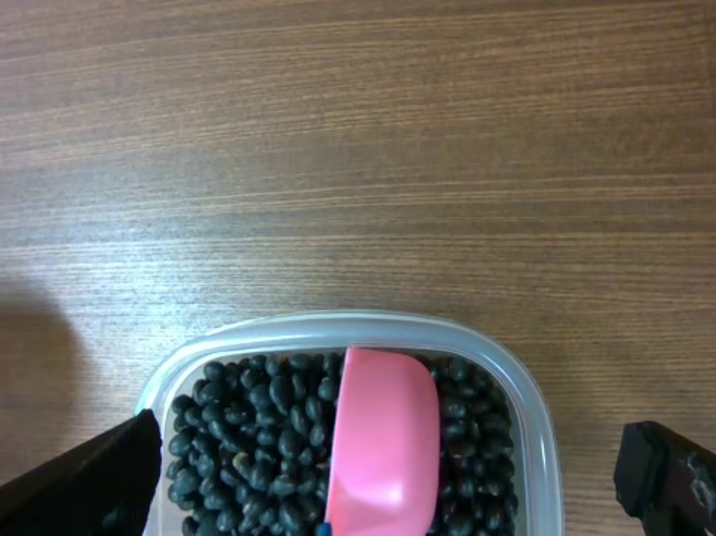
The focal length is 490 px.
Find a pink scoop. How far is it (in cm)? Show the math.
Position in the image: (382, 485)
Endpoints: (333, 440), (437, 450)
Size in pixels = √((437 − 333)² + (450 − 440)²) = 104 px
Actual size ≈ 3.4 cm
Depth = focal length × actual size / size in pixels = 490 × 3.4 / 104 = 16.0 cm
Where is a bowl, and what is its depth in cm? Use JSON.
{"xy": [316, 331], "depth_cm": 18.0}
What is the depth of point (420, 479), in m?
0.154
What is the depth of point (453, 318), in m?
0.242
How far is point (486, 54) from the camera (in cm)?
25.7
